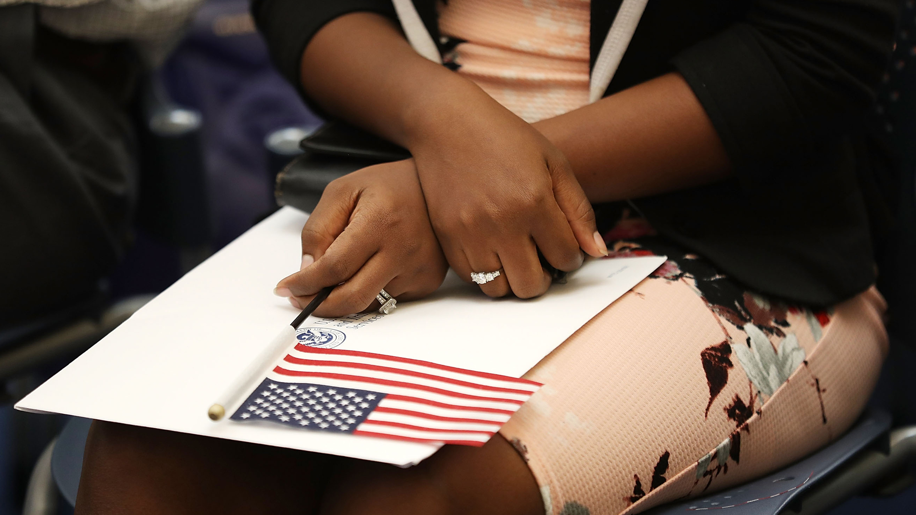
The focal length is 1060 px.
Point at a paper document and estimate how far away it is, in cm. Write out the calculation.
Location: (249, 313)
Edge pixels: (20, 404), (661, 262)
Size in the image = sqrt((661 - 20)^2 + (404 - 262)^2) = 657 px
Real size: about 36.0 cm
Distance = focal length * real size / size in the image = 1060 * 36.0 / 657 = 58.1 cm
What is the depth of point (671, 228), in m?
0.682
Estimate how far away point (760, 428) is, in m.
0.615
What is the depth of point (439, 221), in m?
0.611
